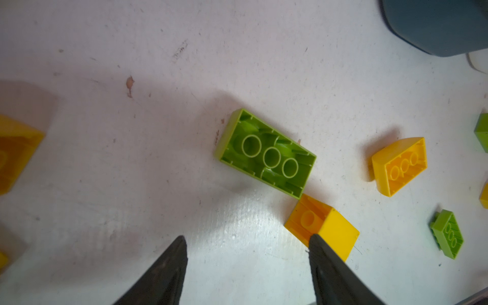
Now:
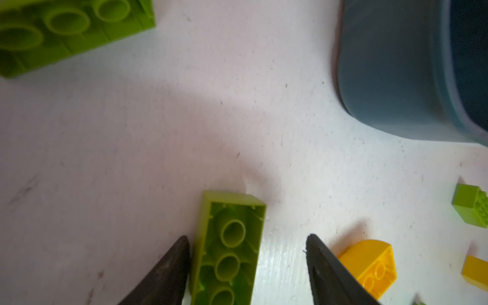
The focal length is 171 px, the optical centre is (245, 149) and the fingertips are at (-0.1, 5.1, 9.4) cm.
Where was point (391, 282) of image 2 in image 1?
[422, 169]
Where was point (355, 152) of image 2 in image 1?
[392, 65]
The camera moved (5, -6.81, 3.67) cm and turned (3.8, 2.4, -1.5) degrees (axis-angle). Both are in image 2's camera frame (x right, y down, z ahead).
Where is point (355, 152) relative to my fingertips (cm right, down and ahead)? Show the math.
Match in image 1: (392, 65)
Lens distortion: small, but non-square pixels can throw off triangulation
Depth by eye ≈ 15.1 cm
Right of the camera = (x - centre x) · depth / focal length = (355 - 245) · 15.1 / 171 = 9.7 cm
Down from the camera = (y - centre y) · depth / focal length = (152 - 149) · 15.1 / 171 = 0.3 cm
Offset = (right, down, depth) - fingertips = (9.7, 0.3, 15.1) - (-0.1, 5.1, 9.4) = (9.8, -4.8, 5.7) cm
If I closed now, would that point be between the fingertips? no
